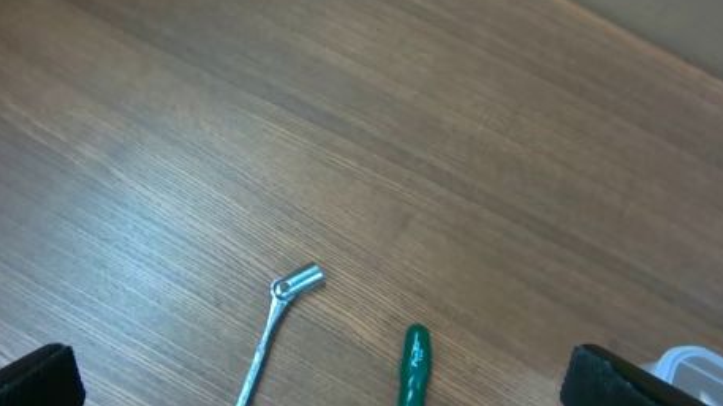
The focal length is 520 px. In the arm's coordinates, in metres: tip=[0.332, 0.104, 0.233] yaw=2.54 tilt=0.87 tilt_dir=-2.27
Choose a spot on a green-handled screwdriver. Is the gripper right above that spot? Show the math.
Green-handled screwdriver: pixel (415, 365)
Going straight down, the gripper lands at: (280, 399)
Gap right in the image ≈ 0.084 m
Gap up in the image ≈ 0.020 m
Image right, in the arm's axes = (cos(yaw), sin(yaw)) = (cos(2.54), sin(2.54)) = (-0.824, 0.566)
Image up, in the arm's axes = (-sin(yaw), cos(yaw)) = (-0.566, -0.824)
Move = gap right × image right + gap up × image up = 0.084 × (-0.824, 0.566) + 0.020 × (-0.566, -0.824) = (-0.081, 0.031) m
New position = tip + move = (0.332, 0.104) + (-0.081, 0.031) = (0.251, 0.135) m
Length of the move = √((-0.081)² + 0.031²) = 0.087 m
Lined up (within 0.02 m)? 0.087 ≥ 0.02, so no
